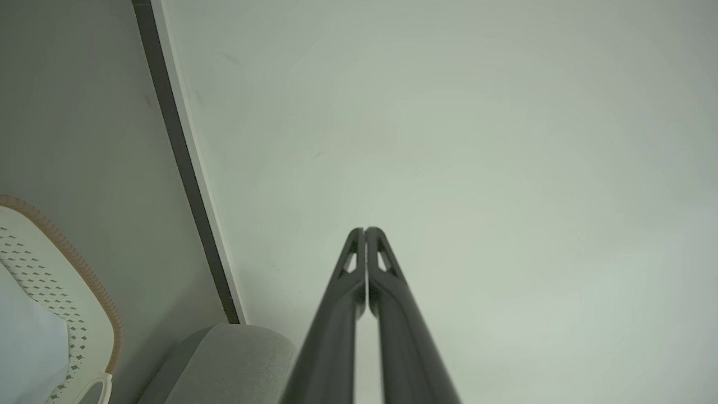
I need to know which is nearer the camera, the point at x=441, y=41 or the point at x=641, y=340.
point at x=441, y=41

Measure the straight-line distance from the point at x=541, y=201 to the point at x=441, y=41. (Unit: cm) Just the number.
47.3

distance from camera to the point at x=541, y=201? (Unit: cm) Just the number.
71.2

